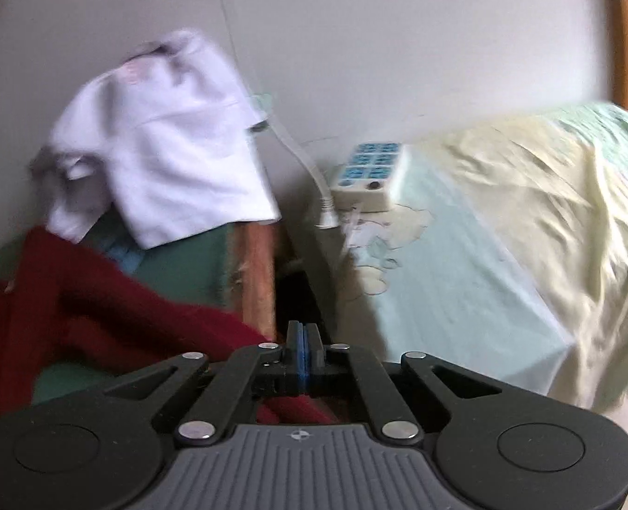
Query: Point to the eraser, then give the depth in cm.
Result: No eraser in this image
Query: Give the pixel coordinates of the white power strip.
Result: x=366, y=175
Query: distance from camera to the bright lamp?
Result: No bright lamp in this image
